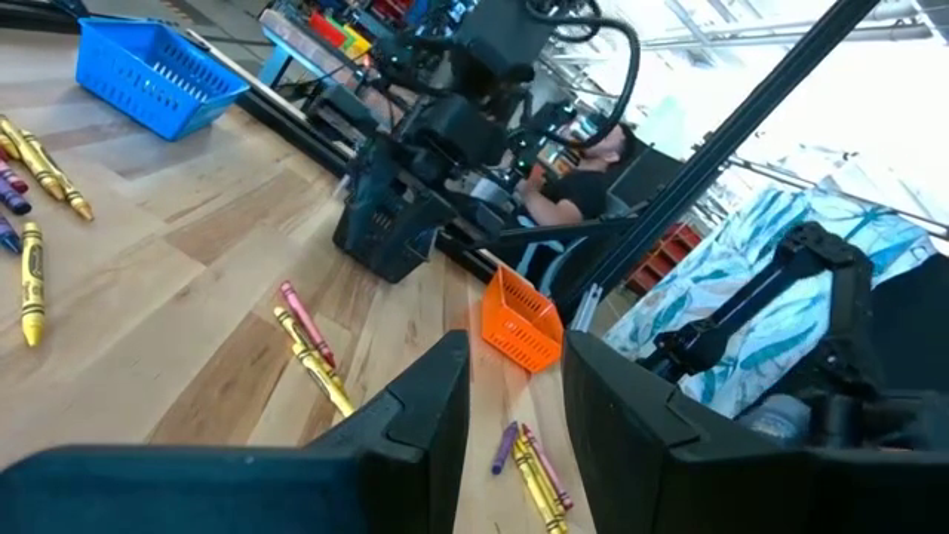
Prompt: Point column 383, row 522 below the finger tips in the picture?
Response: yes

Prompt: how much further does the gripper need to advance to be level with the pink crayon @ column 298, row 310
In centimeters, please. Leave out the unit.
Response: 26.4

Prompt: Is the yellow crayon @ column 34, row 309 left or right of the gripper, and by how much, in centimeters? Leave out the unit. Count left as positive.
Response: 24.1

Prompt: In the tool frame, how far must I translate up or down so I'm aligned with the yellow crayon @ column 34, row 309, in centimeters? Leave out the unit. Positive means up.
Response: -4.8

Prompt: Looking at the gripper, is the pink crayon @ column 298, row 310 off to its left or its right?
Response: left

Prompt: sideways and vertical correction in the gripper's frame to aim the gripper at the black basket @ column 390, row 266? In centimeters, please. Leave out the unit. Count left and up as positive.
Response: [11.0, -12.5]

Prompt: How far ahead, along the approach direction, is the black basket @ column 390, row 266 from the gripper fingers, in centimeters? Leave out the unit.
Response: 41.4

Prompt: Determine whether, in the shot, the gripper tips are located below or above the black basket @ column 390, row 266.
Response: below

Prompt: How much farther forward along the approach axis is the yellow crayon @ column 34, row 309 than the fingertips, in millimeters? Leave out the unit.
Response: 127

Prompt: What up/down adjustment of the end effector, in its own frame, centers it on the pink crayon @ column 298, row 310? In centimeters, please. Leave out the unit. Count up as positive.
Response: -11.1

